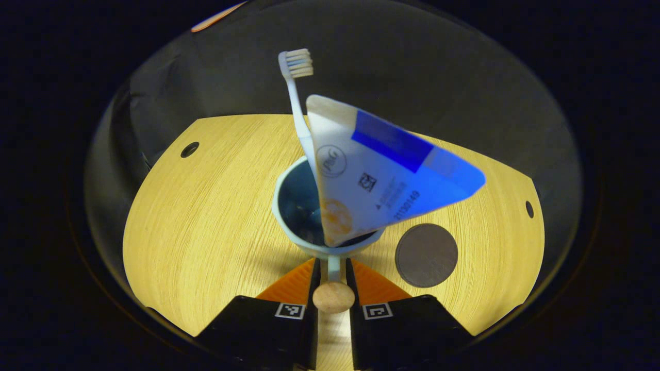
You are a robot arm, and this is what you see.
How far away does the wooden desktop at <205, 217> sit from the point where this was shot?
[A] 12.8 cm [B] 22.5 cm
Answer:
B
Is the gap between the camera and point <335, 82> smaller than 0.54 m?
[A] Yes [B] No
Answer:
A
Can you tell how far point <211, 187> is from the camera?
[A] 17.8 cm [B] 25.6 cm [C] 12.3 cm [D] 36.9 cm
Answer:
B
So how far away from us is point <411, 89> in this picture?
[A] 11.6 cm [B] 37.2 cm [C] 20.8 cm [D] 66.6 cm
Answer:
C
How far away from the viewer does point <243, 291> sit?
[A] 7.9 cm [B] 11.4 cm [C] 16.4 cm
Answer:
C
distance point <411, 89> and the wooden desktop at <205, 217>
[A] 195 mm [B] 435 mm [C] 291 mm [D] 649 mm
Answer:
B
